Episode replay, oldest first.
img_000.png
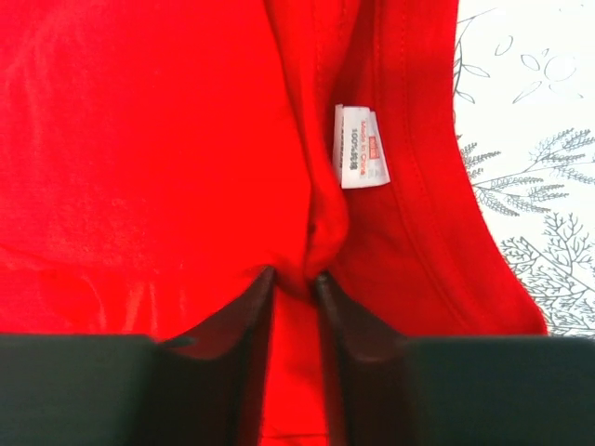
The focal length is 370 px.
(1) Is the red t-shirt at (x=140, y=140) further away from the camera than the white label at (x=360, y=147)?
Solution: Yes
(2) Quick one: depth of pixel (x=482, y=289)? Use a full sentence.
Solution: The distance between the lens and pixel (x=482, y=289) is 13.5 cm.
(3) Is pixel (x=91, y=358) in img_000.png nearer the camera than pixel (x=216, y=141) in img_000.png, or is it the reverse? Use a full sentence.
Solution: In the depth comparison of pixel (x=91, y=358) in img_000.png and pixel (x=216, y=141) in img_000.png, the closer one is pixel (x=91, y=358) in img_000.png.
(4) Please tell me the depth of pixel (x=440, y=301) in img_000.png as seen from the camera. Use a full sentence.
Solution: The distance between the lens and pixel (x=440, y=301) in img_000.png is 14.1 cm.
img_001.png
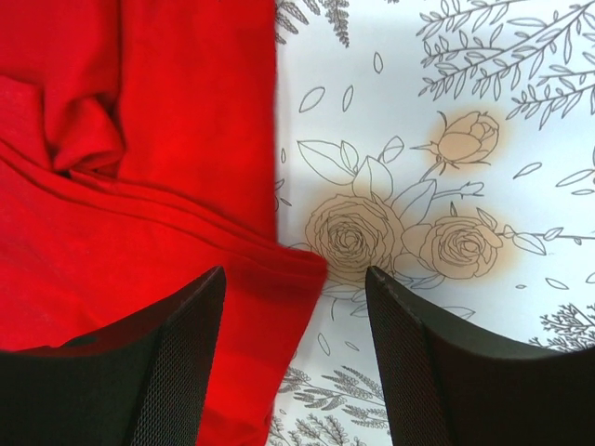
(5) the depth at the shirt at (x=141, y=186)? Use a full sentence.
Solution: The shirt at (x=141, y=186) is at a depth of 15.5 cm.
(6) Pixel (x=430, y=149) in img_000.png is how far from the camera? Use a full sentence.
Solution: The camera depth at pixel (x=430, y=149) in img_000.png is 12.6 cm.
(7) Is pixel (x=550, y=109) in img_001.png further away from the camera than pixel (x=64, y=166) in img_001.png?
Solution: No
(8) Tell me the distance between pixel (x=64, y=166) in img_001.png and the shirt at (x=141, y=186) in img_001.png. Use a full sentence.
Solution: The Euclidean distance from pixel (x=64, y=166) in img_001.png to the shirt at (x=141, y=186) in img_001.png measures 3.3 cm.
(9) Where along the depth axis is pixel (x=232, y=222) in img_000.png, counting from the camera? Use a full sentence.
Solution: From the lens, pixel (x=232, y=222) in img_000.png is about 15.0 cm away.
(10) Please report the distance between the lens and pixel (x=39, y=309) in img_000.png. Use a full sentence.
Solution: Pixel (x=39, y=309) in img_000.png is at a depth of 18.7 cm.
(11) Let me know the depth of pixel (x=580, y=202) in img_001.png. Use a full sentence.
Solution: Pixel (x=580, y=202) in img_001.png has a depth from the camera of 11.7 cm.
